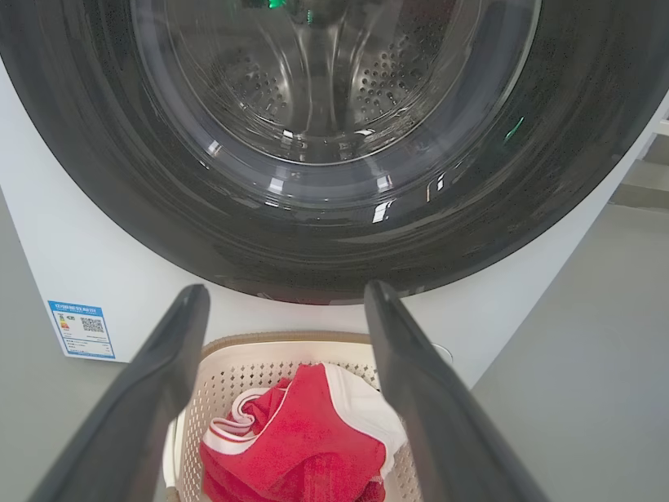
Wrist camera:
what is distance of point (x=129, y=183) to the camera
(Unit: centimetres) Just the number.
33.2
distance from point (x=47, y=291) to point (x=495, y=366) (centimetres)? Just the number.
68.8
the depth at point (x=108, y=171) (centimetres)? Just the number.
32.3
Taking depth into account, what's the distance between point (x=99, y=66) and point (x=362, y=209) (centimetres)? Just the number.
26.2
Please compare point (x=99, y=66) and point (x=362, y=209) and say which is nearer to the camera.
point (x=99, y=66)
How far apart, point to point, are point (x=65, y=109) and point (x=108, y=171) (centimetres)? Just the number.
5.9
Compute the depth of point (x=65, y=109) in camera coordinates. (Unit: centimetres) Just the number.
28.8
